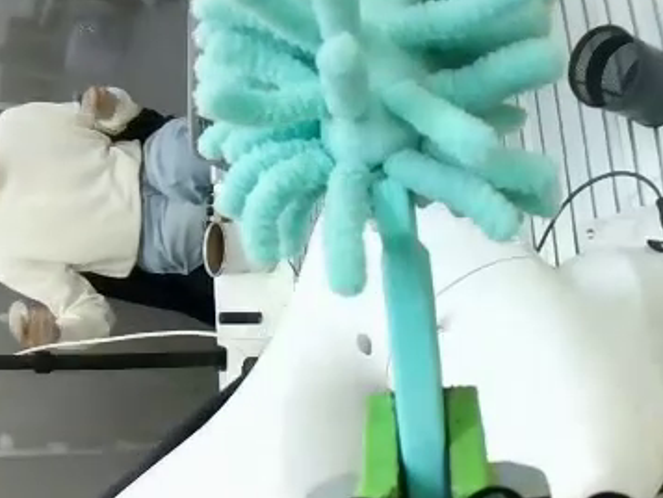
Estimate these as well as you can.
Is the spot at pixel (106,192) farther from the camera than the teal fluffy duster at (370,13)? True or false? true
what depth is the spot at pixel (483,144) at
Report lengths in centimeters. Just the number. 10.6
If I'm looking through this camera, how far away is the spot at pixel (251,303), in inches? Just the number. 46.0
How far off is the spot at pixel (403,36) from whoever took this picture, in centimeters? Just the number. 11.0
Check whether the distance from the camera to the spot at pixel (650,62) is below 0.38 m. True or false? false
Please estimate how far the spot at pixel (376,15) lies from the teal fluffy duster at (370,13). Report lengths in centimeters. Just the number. 0.1
